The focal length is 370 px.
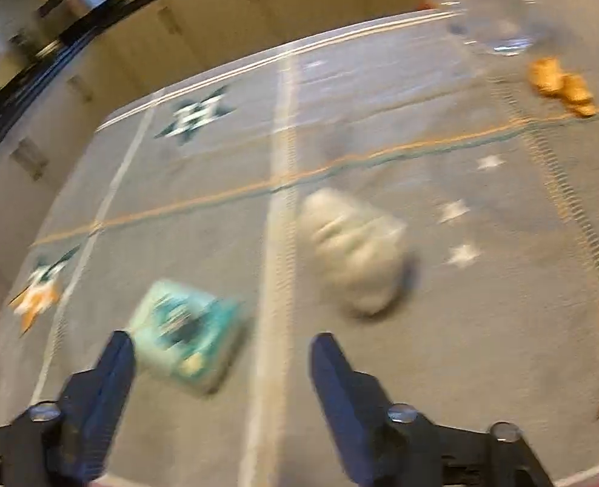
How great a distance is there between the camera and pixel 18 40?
1237 millimetres

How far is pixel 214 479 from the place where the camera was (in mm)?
173

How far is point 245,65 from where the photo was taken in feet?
1.513

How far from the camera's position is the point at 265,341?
219 millimetres

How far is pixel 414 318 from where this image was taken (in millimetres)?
199

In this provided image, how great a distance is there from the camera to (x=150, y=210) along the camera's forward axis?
13.33 inches

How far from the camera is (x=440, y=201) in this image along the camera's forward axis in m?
0.237

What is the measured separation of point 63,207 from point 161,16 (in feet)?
4.152

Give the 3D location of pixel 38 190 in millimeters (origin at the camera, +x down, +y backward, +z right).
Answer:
(-176, -969, -828)

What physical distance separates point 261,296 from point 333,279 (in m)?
0.063

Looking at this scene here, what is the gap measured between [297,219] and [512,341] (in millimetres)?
168

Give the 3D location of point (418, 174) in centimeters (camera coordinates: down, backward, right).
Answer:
(-4.8, -25.6, 8.7)

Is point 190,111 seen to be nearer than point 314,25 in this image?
Yes

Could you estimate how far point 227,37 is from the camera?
4.446ft

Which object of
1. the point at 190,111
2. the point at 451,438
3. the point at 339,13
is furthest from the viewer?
the point at 339,13

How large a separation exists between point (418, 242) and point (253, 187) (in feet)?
0.481

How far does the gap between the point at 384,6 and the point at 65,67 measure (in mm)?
1266

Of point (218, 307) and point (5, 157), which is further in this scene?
point (5, 157)

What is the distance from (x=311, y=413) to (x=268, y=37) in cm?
150.2

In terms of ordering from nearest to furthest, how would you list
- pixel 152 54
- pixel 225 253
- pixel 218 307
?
pixel 218 307
pixel 225 253
pixel 152 54

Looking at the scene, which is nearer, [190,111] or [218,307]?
[218,307]

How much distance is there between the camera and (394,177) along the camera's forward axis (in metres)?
0.262

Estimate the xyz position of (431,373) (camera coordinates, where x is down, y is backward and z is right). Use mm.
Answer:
(66, -177, 71)
